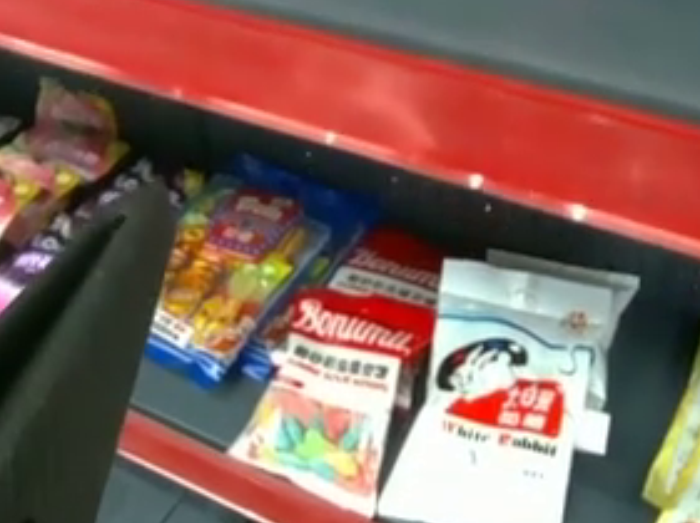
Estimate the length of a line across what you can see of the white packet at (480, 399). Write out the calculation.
Actual span ≈ 11.8 cm
Edge pixels: (426, 388), (577, 419)
Span in pixels = sqrt((577 - 426)^2 + (419 - 388)^2) = 154 px
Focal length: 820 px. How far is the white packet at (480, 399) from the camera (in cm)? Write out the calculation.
Depth = focal length * actual span / span in pixels = 820 * 11.8 / 154 = 62.8 cm
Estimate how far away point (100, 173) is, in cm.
88.0
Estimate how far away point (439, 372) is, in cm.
64.8
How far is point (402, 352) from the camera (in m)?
0.658
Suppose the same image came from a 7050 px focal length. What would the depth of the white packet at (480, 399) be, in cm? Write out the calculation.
Depth = focal length * actual span / span in pixels = 7050 * 11.8 / 154 = 540.2 cm
